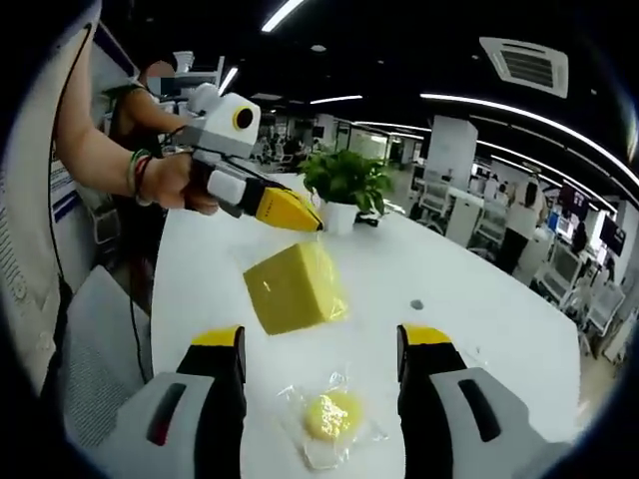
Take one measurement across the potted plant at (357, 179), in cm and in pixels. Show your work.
Physical size ~ 27.1 cm
Edges: (320, 198), (386, 166)
Apparent size = sqrt((386 - 320)**2 + (198 - 166)**2) = 73 px
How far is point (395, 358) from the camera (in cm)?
33.8
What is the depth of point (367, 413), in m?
0.235
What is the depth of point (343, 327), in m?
0.407
